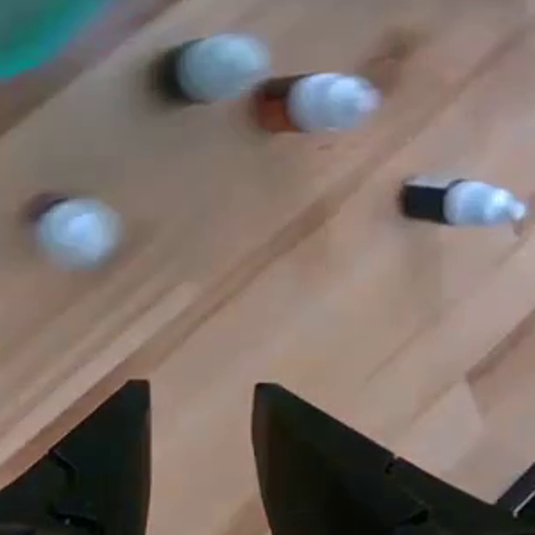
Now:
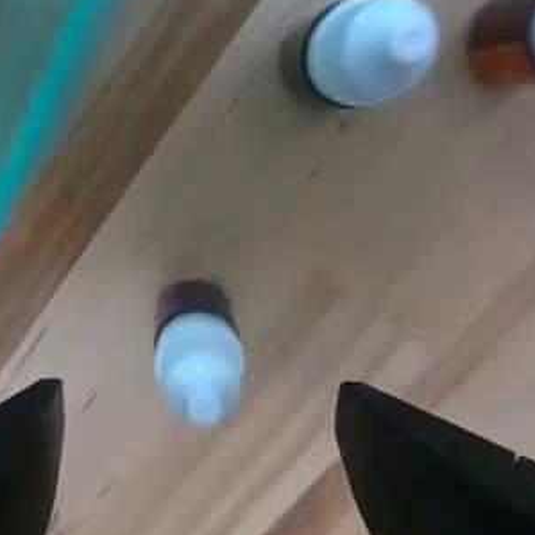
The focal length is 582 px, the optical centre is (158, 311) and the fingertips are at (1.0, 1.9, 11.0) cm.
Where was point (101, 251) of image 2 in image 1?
out of view
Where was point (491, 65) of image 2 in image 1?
[267, 113]
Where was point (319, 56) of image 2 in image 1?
[192, 61]
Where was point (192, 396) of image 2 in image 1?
[80, 249]
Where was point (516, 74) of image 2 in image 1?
[279, 121]
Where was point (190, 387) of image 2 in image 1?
[80, 241]
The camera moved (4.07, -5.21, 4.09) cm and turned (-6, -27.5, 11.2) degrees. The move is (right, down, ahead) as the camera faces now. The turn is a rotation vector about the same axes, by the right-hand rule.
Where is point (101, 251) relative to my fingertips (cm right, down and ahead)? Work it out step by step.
Match in image 1: out of view, so can't triangulate
Estimated depth ≈ 13.9 cm
Right of the camera = (x - centre x) * depth / focal length = (101 - 158) * 13.9 / 582 = -1.4 cm
Down from the camera = (y - centre y) * depth / focal length = (251 - 311) * 13.9 / 582 = -1.4 cm
From the fingertips = (right, down, depth) - fingertips = (-1.4, -1.4, 13.9) - (1.0, 1.9, 11.0) = (-2.4, -3.3, 2.9) cm
Between the fingers? no
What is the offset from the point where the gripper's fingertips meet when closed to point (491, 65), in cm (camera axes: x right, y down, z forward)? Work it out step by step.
Match in image 1: (267, 113)
Lens distortion: small
With the camera's turn undone = (267, 113) rotated by (6, 27.5, -11.2) degrees = (562, -70)
Shift in y = -70 - 65 = -135 px
Pixels from centre = -70 - 311 = -381 px
Depth = (focal length * move down - pixels from centre * move ahead) / shift = (582 * (-5.21) - (-381) * 4.09) / (-135) = (-3032.22 - (-1558.29)) / (-135) = -1473.93 / (-135) = 10.9 cm
Right of the camera = (x - centre x) * depth / focal length = (491 - 158) * 10.9 / 582 = 6.2 cm
Down from the camera = (y - centre y) * depth / focal length = (65 - 311) * 10.9 / 582 = -4.6 cm
From the fingertips = (right, down, depth) - fingertips = (6.2, -4.6, 10.9) - (1.0, 1.9, 11.0) = (5.2, -6.5, -0.1) cm
Between the fingers? no
